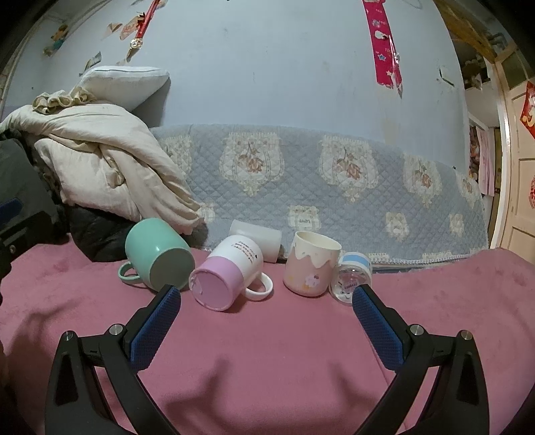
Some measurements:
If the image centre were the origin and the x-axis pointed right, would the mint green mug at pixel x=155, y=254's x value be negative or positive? negative
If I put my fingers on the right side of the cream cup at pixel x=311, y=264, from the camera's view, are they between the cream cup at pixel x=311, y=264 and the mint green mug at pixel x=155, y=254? no
